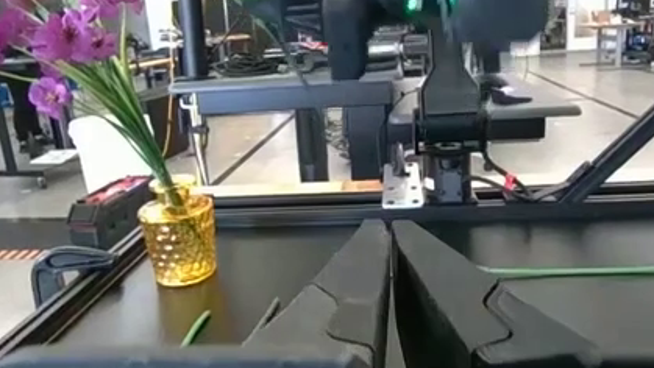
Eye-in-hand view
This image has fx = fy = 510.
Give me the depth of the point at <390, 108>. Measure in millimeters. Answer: approx. 973 millimeters
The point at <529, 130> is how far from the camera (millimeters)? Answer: approx. 938 millimeters
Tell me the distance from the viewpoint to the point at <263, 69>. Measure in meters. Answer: approx. 1.040 meters
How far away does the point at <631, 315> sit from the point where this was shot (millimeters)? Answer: approx. 399 millimeters
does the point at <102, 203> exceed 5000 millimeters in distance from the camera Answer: no
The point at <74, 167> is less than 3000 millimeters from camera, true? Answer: no
